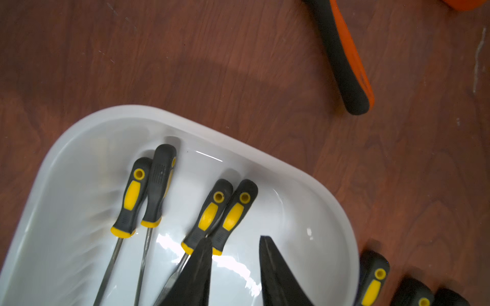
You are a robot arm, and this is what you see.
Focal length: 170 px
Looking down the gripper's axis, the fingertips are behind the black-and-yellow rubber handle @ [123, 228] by 3.0 cm.
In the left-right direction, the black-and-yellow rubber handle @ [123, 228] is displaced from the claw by 9.0 cm to the left.
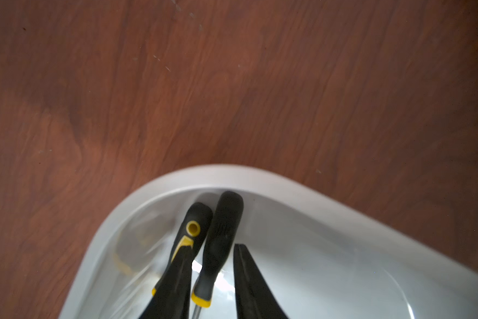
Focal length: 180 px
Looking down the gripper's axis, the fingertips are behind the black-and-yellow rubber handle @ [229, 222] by 0.8 cm.
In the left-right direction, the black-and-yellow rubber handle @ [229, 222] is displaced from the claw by 0.6 cm to the right.
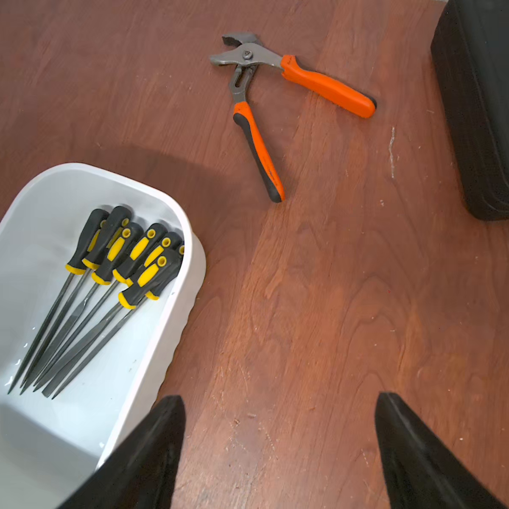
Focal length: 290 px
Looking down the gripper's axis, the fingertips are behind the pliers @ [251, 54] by 29.8 cm.
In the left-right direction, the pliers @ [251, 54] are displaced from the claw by 3.9 cm to the left.
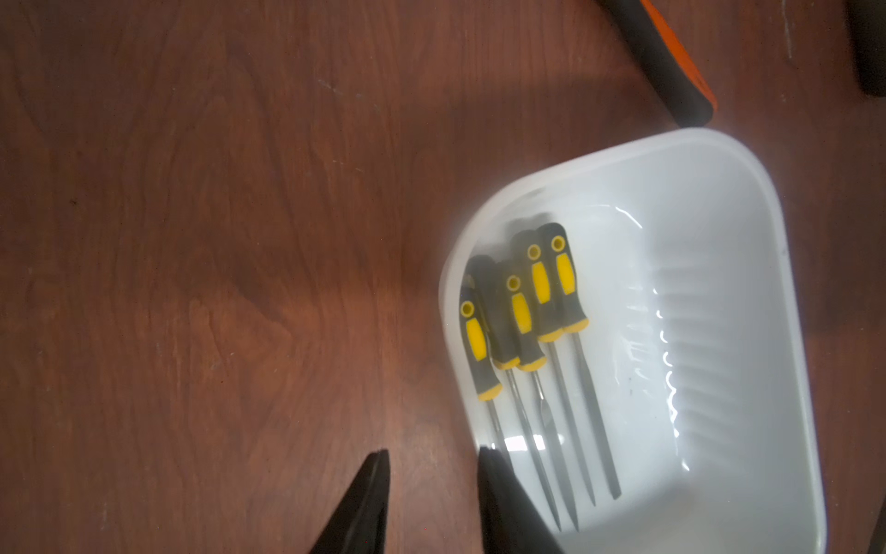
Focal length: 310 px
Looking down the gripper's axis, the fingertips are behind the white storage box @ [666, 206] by 12.7 cm.
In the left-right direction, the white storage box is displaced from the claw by 14.1 cm to the right.
